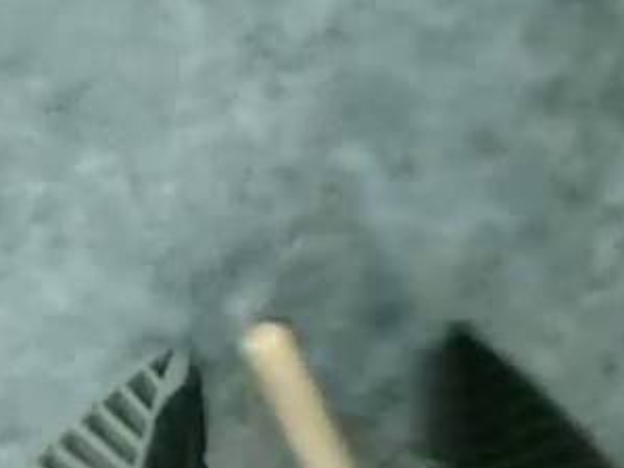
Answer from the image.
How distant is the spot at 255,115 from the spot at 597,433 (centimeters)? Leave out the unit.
6.6
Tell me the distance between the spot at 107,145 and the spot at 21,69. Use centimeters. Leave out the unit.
1.3
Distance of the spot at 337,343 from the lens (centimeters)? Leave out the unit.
12.6
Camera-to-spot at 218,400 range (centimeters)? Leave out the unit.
12.8
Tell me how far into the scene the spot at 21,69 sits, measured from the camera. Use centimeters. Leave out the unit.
11.3
